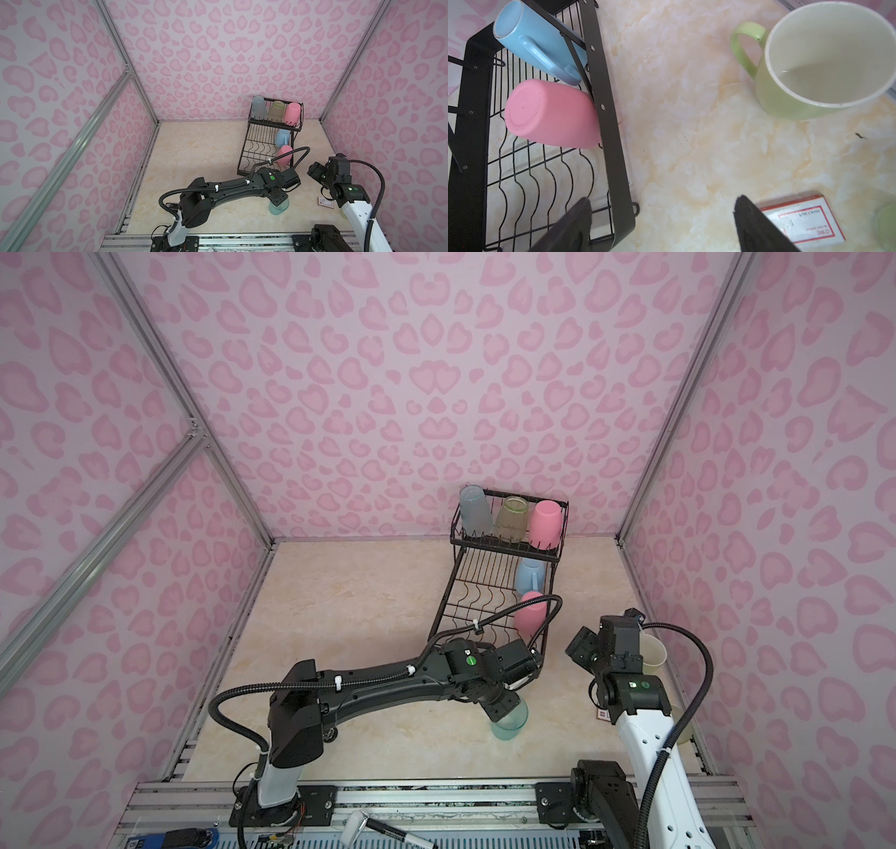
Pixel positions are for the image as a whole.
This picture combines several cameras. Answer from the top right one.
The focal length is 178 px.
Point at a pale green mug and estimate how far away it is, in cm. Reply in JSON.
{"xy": [794, 102], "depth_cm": 14.0}
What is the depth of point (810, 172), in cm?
20.4
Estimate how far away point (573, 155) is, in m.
0.283
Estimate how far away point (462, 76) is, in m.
0.347
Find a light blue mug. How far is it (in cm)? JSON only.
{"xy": [539, 38], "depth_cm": 23.7}
